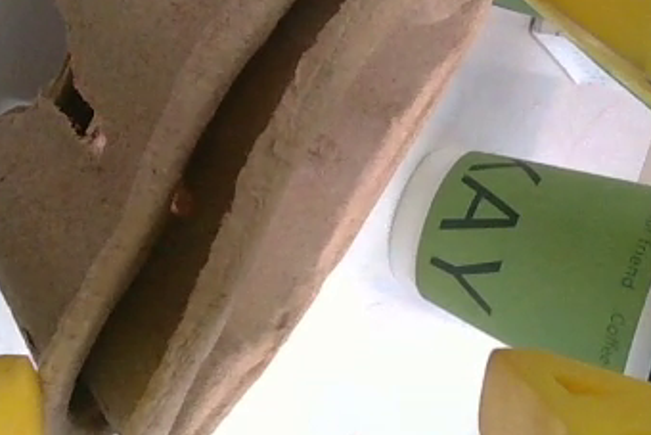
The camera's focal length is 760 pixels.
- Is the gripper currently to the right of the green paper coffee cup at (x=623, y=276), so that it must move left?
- No.
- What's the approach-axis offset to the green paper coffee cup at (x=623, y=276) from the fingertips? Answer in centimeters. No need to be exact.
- 13 centimeters.
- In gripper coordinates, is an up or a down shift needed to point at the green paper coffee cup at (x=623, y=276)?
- Down.
